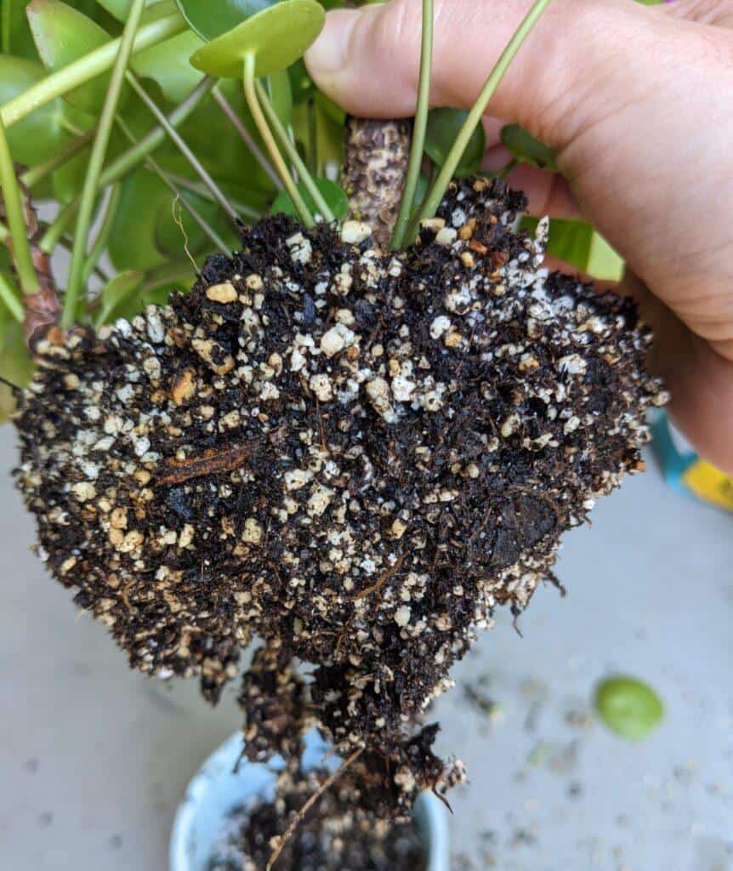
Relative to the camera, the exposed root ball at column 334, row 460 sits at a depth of 183 millimetres.
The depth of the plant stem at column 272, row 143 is 185 millimetres.
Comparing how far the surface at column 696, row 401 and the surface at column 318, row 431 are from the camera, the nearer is the surface at column 318, row 431.
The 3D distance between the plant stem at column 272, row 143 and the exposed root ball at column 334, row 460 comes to 59 millimetres.
